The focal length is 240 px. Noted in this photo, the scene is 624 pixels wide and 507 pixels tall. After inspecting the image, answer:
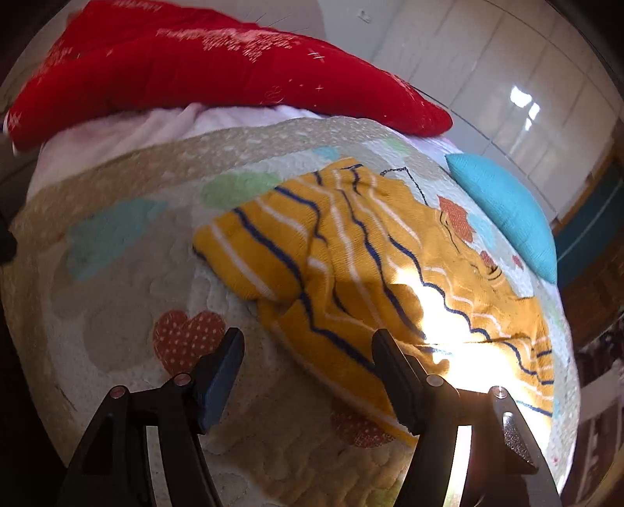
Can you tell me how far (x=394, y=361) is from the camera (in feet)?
0.283

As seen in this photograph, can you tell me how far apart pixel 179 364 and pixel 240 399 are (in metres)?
0.037

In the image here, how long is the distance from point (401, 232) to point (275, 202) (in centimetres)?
11.7

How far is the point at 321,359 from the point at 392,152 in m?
0.452

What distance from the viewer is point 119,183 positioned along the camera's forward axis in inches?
6.25

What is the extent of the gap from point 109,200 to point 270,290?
0.162m

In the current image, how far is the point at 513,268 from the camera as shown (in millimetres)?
350

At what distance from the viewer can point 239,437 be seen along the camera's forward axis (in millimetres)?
97

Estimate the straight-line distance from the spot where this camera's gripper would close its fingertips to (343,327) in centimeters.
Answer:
1.9

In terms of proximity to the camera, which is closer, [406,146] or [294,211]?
[294,211]

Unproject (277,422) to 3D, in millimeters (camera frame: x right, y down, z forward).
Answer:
(-17, 83, 110)

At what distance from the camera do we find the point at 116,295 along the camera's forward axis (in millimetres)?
111

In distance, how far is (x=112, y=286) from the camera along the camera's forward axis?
0.112m

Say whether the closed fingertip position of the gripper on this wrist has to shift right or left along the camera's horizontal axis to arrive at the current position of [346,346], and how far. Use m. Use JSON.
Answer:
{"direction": "right", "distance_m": 0.020}

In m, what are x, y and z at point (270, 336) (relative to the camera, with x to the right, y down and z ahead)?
(-0.023, 0.041, 0.140)

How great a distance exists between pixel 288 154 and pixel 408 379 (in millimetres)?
285

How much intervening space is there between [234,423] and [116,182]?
0.725 feet

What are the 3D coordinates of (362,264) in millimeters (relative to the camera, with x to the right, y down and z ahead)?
(36, -3, 157)

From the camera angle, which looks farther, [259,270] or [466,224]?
[466,224]

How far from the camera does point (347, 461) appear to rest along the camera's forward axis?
10.4 centimetres

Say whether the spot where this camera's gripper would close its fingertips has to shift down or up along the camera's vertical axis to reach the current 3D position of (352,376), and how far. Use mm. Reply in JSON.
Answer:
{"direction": "down", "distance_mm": 24}

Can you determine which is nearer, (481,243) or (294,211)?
(294,211)

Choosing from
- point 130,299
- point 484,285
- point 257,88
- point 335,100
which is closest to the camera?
point 130,299

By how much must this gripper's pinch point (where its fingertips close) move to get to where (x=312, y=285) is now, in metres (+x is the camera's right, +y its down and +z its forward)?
(0.002, -0.027, 0.011)

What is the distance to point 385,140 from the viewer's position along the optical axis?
1.500ft

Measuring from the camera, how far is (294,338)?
0.436 ft

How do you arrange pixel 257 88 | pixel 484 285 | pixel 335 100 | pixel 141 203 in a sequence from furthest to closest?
pixel 335 100
pixel 257 88
pixel 484 285
pixel 141 203
